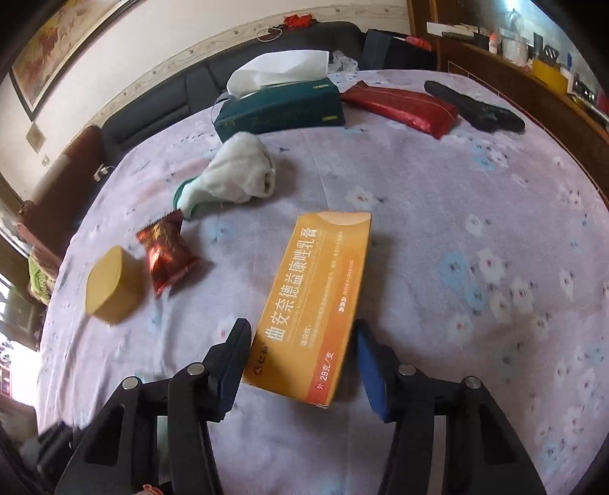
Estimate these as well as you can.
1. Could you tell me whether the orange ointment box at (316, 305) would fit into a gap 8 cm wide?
Yes
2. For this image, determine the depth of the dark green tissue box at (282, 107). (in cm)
21.2
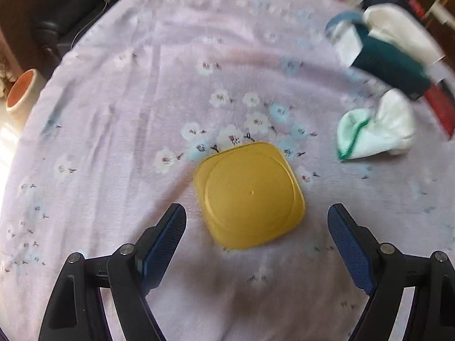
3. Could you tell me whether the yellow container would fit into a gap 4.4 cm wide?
No
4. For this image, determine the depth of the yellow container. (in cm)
12.8
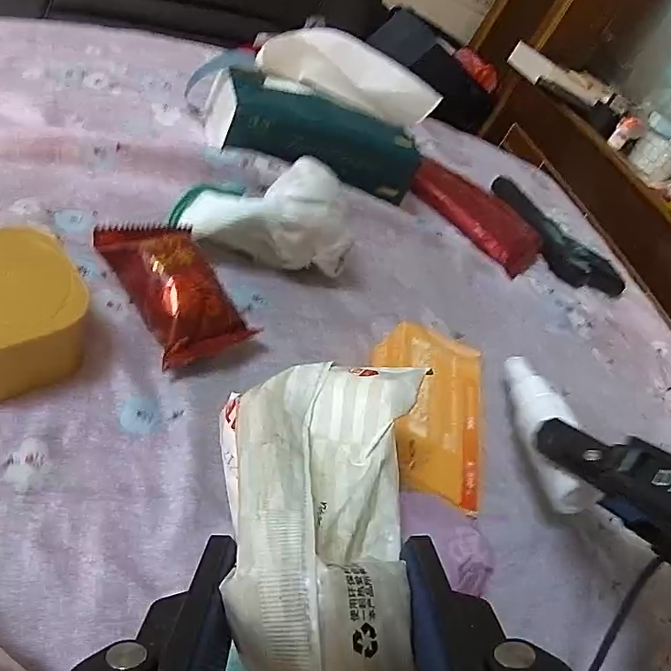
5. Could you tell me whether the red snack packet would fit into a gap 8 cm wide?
Yes
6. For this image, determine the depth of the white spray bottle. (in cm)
27.4
